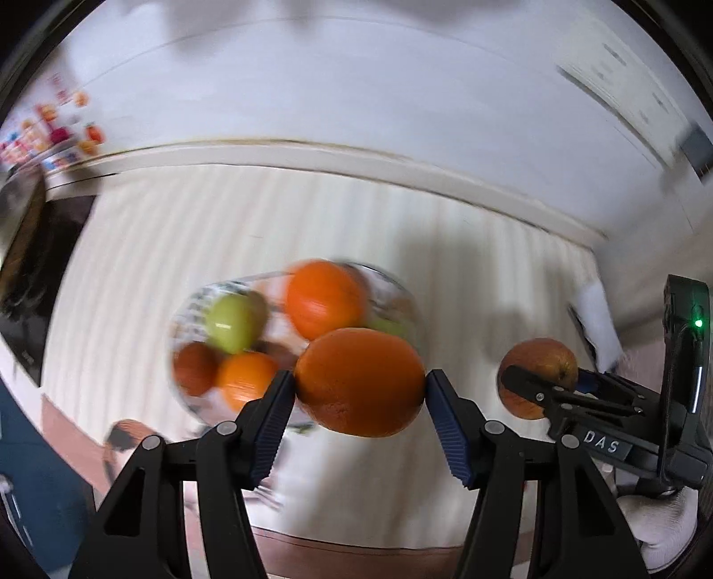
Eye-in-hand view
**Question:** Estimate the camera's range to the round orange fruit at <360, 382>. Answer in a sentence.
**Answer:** From where the picture was taken, the round orange fruit at <360, 382> is about 9.9 cm away.

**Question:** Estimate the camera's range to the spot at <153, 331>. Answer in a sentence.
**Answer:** From where the picture was taken, the spot at <153, 331> is about 27.5 cm away.

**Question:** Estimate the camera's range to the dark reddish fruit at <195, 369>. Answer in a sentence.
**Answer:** From where the picture was taken, the dark reddish fruit at <195, 369> is about 21.6 cm away.

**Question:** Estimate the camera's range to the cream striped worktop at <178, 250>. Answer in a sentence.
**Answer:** From where the picture was taken, the cream striped worktop at <178, 250> is about 31.0 cm away.

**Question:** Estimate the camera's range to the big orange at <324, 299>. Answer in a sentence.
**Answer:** From where the picture was taken, the big orange at <324, 299> is about 22.7 cm away.

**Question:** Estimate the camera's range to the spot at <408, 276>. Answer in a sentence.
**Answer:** From where the picture was taken, the spot at <408, 276> is about 32.8 cm away.

